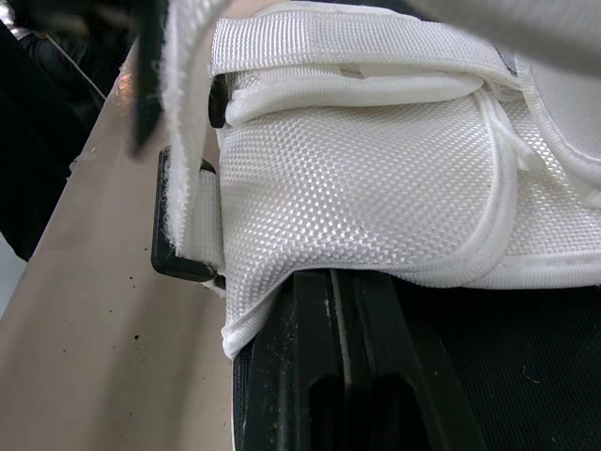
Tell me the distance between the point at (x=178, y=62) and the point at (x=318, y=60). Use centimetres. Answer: 3.5 centimetres
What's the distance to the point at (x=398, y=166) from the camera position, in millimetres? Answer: 76 millimetres
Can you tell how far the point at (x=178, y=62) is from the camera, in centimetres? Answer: 6.3 centimetres
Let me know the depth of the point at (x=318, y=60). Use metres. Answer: 0.085 metres
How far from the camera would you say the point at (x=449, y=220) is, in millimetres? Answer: 70 millimetres
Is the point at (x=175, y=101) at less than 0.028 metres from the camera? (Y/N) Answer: N
